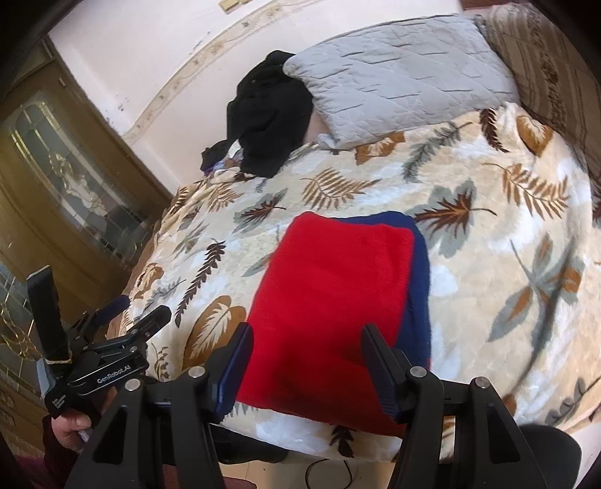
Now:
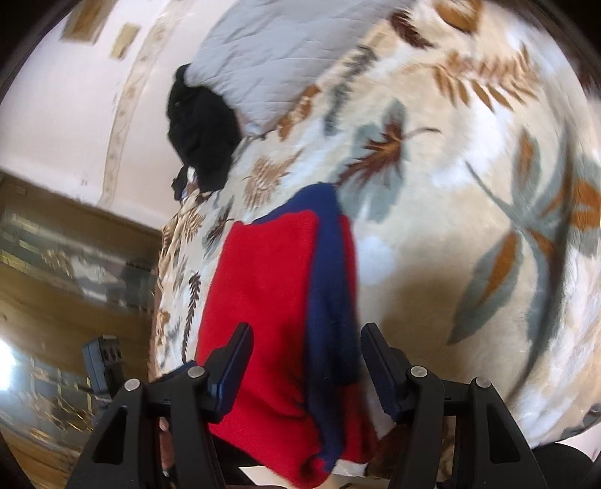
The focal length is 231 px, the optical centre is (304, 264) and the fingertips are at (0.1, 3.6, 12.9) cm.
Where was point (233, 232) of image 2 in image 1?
[306, 219]
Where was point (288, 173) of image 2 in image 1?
[362, 193]
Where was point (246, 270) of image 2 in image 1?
[325, 255]
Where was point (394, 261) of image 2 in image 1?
[456, 285]
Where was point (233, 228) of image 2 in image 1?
[306, 216]
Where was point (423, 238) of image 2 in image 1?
[478, 276]
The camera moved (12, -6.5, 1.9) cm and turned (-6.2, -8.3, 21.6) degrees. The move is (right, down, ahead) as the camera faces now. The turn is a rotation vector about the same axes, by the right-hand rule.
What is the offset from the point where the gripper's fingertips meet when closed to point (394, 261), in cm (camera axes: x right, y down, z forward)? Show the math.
In image 1: (456, 285)
Lens distortion: too large to triangulate
Depth ≈ 16.3 cm
Right of the camera ≈ 6.8 cm
Down from the camera ≈ -0.2 cm
Offset = (right, down, depth) - fingertips = (6.8, -0.2, 16.3) - (0.1, 3.6, 12.9) = (6.7, -3.8, 3.4) cm
If I closed now, would that point be between the fingertips? no
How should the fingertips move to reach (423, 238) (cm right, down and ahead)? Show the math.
In image 1: (478, 276)
Lens distortion: too large to triangulate
Depth ≈ 14.9 cm
Right of the camera ≈ 8.6 cm
Down from the camera ≈ -1.9 cm
Offset = (right, down, depth) - fingertips = (8.6, -1.9, 14.9) - (0.1, 3.6, 12.9) = (8.5, -5.5, 2.0) cm
If I closed now, would that point be between the fingertips? no
